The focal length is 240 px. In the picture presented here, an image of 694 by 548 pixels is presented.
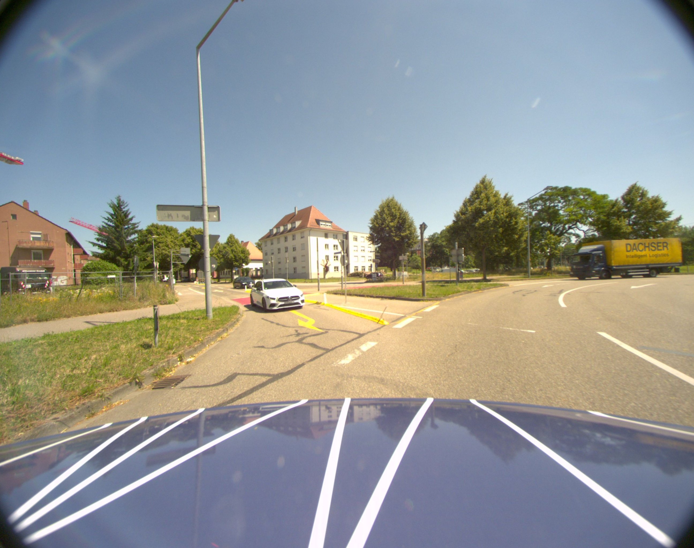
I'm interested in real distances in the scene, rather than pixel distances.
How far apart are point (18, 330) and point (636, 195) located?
53.0 metres

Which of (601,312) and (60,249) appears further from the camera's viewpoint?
(60,249)

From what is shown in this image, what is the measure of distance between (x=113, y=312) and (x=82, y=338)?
5800 mm

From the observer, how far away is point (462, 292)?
1354cm

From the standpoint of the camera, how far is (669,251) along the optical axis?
72.9 ft

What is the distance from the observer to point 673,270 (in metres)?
22.6

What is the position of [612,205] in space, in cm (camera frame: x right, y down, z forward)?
(3441, -933, 3180)

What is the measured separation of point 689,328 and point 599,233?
4411 cm

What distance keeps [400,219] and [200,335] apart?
2875 cm

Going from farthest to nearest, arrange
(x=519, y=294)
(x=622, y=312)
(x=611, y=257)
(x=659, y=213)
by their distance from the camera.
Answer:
1. (x=659, y=213)
2. (x=611, y=257)
3. (x=519, y=294)
4. (x=622, y=312)

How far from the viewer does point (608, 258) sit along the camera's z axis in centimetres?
2240

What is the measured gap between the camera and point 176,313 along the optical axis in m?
11.7

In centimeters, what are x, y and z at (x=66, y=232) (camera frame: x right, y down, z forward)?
(-4344, -680, 3757)

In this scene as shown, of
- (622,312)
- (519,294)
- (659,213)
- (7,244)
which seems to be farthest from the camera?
(7,244)

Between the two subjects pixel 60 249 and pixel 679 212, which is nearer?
pixel 679 212

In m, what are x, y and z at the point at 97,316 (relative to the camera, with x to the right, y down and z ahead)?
(-11.16, 1.77, 10.85)

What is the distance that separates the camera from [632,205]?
97.1 feet

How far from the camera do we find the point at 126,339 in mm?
6535

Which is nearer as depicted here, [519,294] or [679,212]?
[519,294]

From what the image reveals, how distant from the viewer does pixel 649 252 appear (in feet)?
72.2

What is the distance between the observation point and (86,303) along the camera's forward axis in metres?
11.6

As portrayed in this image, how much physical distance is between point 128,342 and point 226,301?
1059 cm

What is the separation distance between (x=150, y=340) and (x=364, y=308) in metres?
7.07
